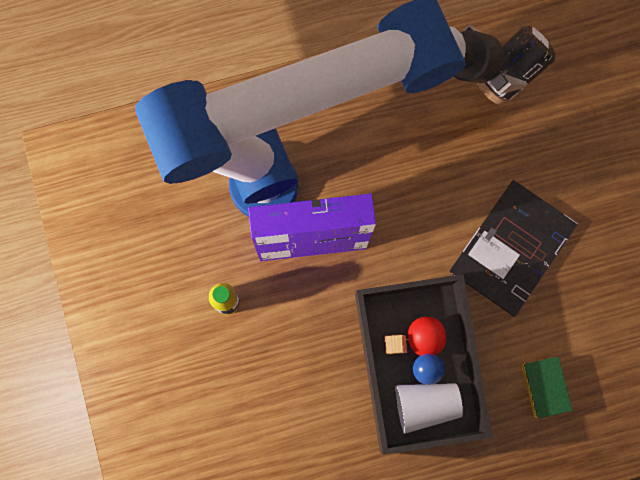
The real-world distance between the point at (391, 358) and the ball at (428, 369) is approximately 0.4 feet.
The distance separating the bottle at (224, 298) and the cube at (396, 344) is roughly 1.1 feet.
The scene depth at the bottle at (224, 298) is 5.3 feet.
From the look of it, the ball at (428, 369) is 5.4 feet from the camera.
A straight line from the point at (462, 324) to the box at (312, 227) would be 1.3 feet long.
Looking through the camera, the point at (605, 411) is about 5.6 feet away.
From the point at (474, 409) to the point at (24, 134) it is 3.4 feet.
